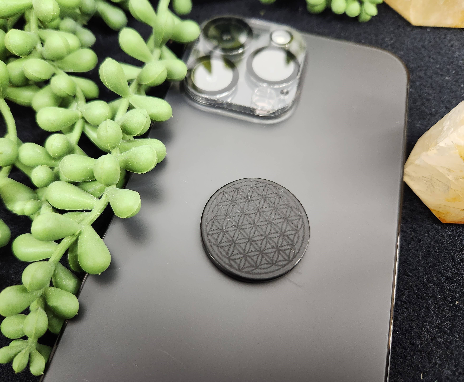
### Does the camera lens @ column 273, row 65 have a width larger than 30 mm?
No.

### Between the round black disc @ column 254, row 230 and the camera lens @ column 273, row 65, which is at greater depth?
The camera lens.

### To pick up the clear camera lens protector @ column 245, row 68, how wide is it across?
Around 38 mm.

